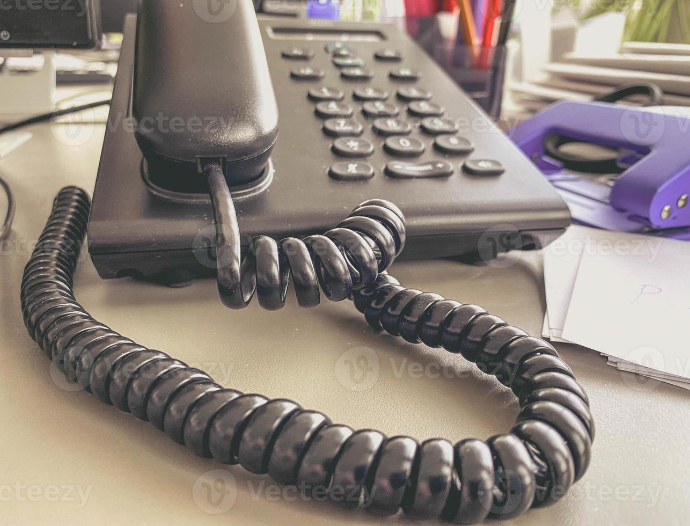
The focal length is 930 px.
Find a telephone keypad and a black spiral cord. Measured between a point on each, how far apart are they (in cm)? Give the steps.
Telephone keypad: at (385, 121), depth ≈ 38.4 cm
Black spiral cord: at (311, 433), depth ≈ 25.8 cm
Offset across the image ≈ 10.9 cm
Depth offset = 38.4 - 25.8 = 12.6 cm
Total distance = √(offset across the image² + depth offset²) = √(10.9² + 12.6²) = 16.7 cm
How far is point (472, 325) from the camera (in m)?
0.301
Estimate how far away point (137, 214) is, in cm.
32.0
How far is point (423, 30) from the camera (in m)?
0.567
